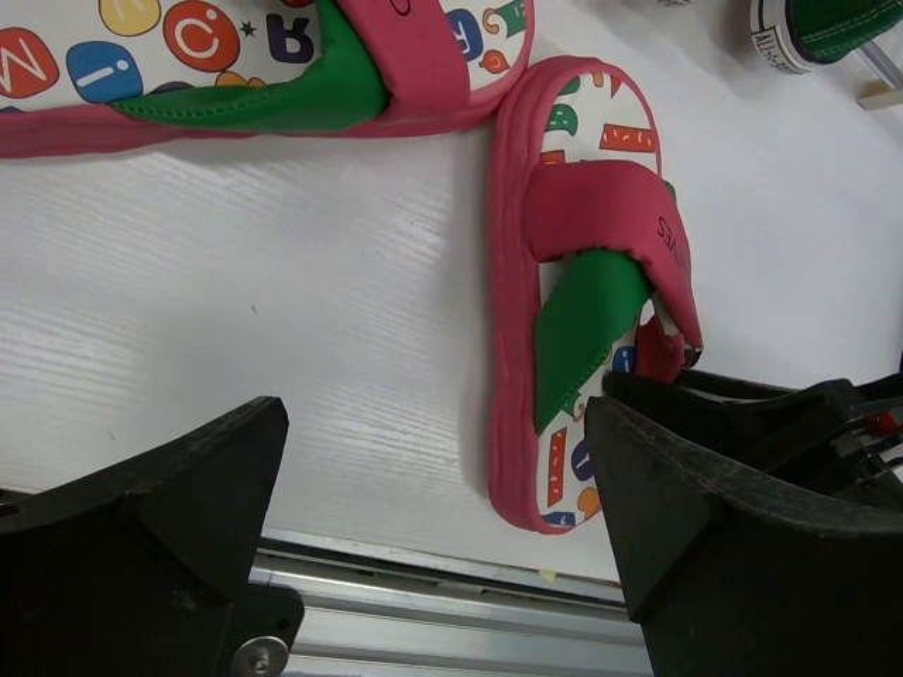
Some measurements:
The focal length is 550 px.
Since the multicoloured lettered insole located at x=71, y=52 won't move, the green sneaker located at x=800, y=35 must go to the left in the image to meet it.
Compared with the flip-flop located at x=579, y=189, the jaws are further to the left in the image.
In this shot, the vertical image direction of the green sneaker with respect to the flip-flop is up.
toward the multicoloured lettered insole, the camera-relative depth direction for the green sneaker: closer
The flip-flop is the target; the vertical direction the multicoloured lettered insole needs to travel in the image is down.
